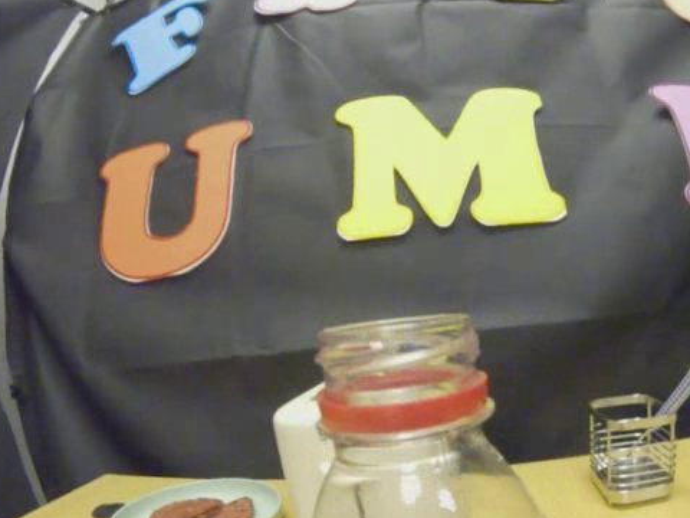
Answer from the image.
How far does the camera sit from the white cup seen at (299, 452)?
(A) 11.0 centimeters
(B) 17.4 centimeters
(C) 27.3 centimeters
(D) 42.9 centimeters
(C)
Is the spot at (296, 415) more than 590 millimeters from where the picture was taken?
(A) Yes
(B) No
(B)
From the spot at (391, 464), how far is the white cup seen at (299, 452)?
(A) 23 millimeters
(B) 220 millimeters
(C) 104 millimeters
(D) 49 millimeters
(B)
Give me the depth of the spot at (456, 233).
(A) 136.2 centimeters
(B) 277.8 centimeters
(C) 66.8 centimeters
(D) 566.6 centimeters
(C)
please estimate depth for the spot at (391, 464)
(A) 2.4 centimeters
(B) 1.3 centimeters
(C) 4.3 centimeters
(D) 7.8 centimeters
(D)
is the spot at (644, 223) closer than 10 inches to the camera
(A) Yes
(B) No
(B)
